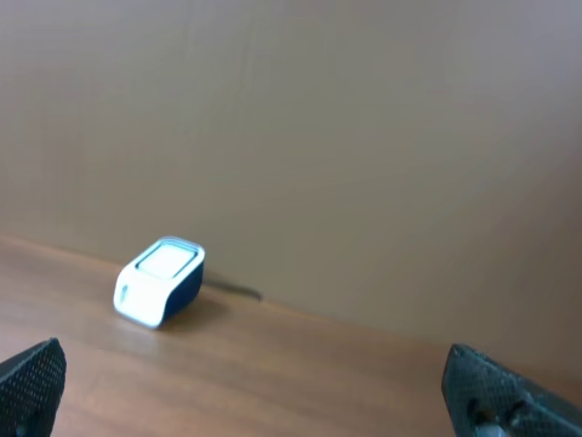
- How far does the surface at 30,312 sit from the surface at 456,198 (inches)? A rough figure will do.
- 24 in
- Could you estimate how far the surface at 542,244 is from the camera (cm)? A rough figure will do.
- 58 cm
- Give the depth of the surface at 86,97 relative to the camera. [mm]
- 625 mm
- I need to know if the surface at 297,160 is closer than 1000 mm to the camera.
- yep
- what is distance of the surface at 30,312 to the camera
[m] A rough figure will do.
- 0.50 m
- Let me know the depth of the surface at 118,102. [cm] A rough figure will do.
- 62 cm
